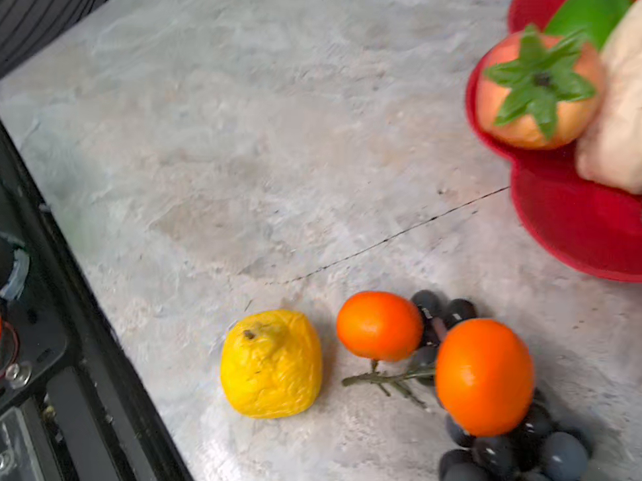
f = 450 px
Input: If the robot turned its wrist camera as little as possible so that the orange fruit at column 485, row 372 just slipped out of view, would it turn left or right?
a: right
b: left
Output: b
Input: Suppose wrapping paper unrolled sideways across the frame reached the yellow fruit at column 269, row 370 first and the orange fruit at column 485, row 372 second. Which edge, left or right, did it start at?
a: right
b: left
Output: b
